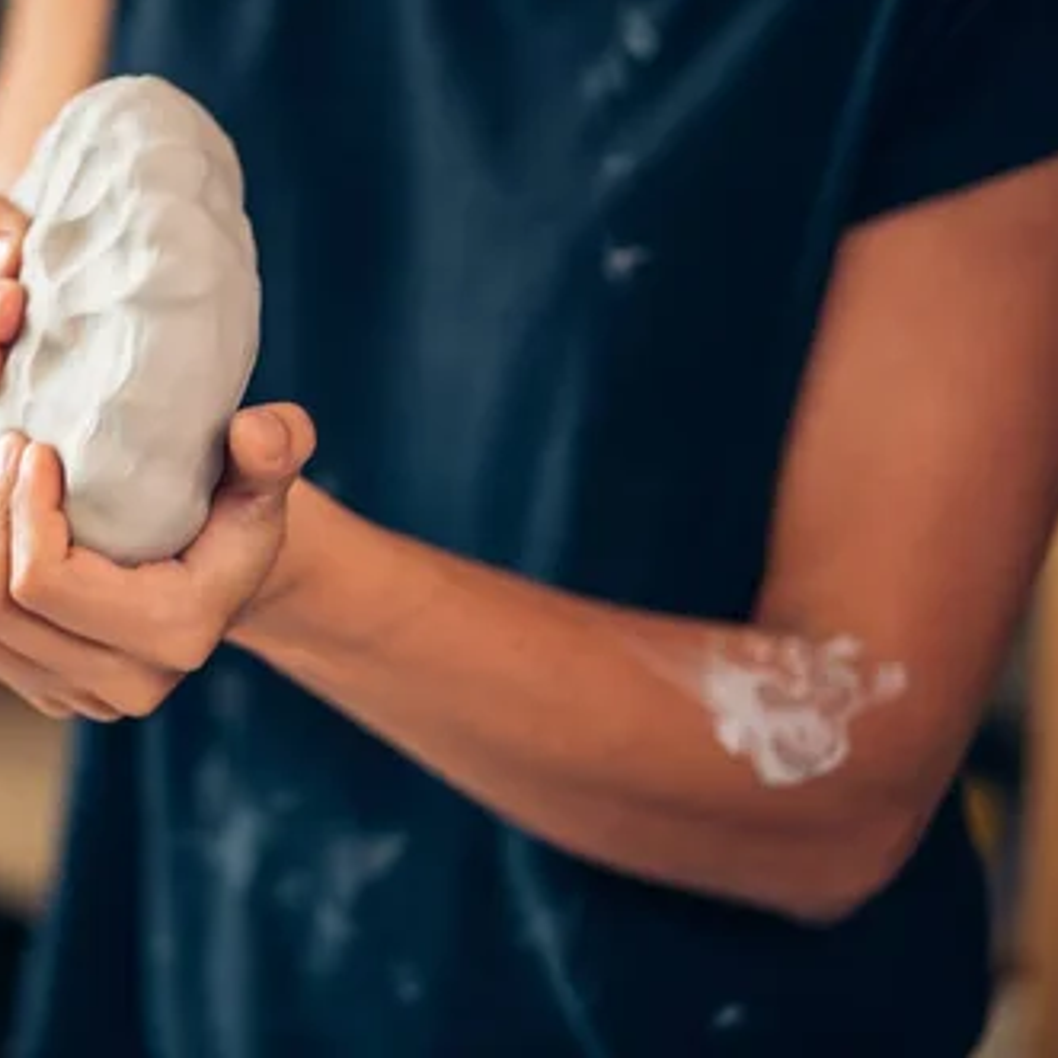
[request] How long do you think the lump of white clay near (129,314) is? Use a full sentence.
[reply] The span of the lump of white clay near (129,314) along its longest direction is 0.17 m.
